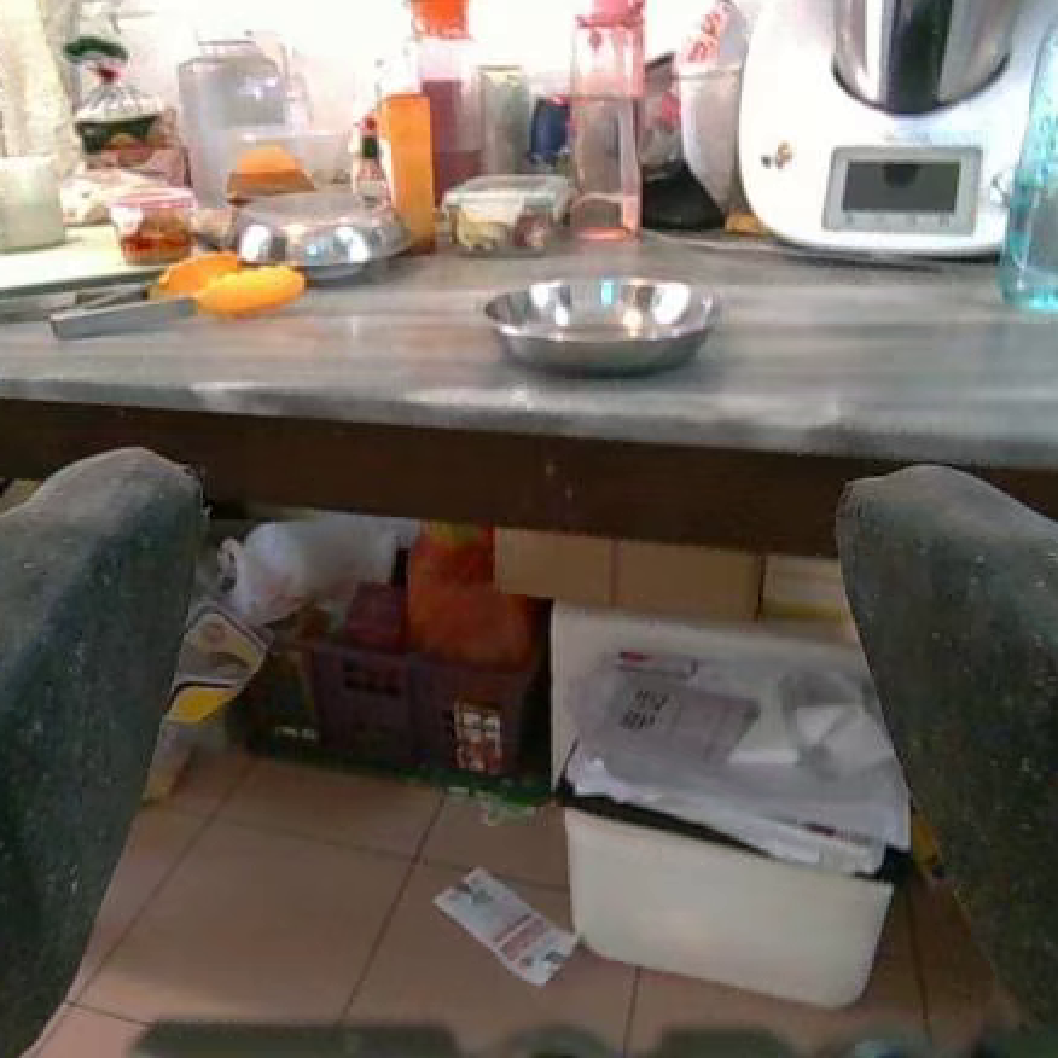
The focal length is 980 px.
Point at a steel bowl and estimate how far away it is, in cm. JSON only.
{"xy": [327, 235], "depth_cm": 85.4}
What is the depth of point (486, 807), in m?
1.27
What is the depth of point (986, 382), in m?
0.55
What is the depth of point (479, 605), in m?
1.22
